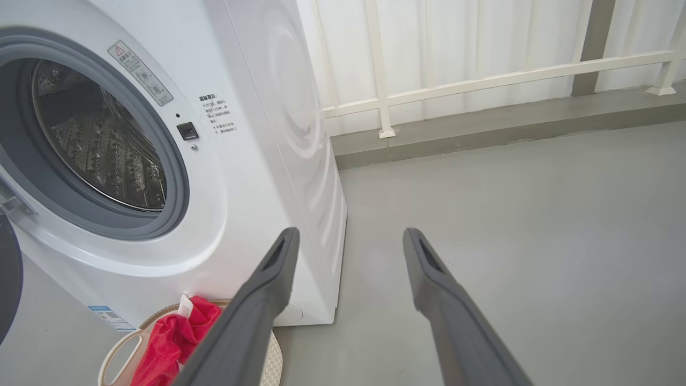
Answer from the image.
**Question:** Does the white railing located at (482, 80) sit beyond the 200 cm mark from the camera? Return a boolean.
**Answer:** False

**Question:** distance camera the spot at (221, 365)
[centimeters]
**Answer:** I'd say 5.5 cm.

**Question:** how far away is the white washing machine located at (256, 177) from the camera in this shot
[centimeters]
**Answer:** 36.3 cm or so.

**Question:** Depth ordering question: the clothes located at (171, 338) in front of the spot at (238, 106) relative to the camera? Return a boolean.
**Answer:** False

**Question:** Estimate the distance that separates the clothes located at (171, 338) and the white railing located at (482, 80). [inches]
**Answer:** About 50.2 in, straight-line.

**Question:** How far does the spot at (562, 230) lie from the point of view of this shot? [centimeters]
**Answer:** Depth: 64.7 cm.

